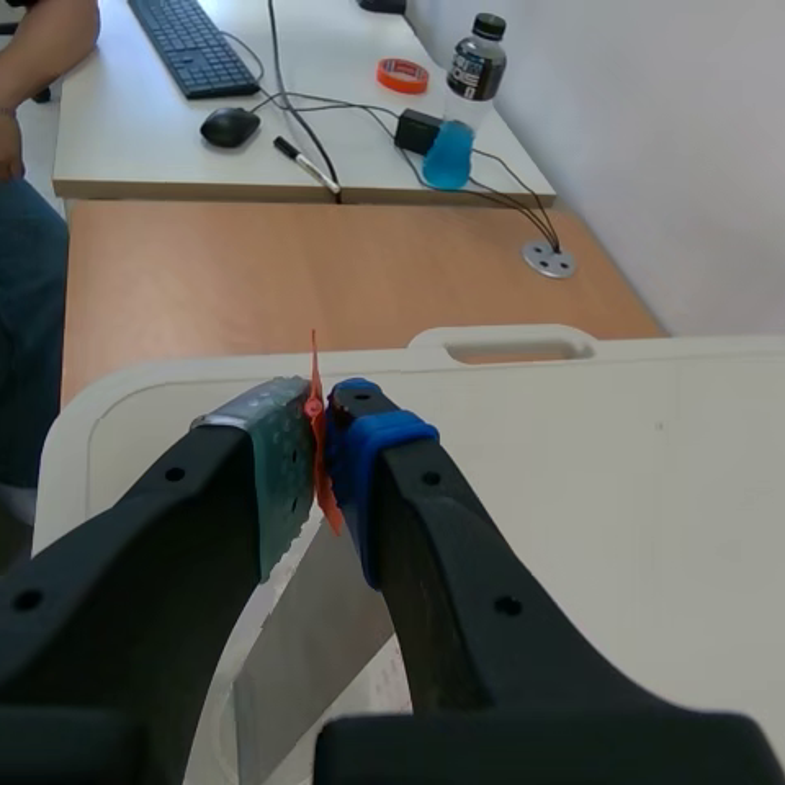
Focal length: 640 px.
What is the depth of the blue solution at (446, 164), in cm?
84.1
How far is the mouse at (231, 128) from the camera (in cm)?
86.5
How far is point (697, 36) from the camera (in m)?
0.72
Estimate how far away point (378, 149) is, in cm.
92.8
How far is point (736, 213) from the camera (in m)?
0.70
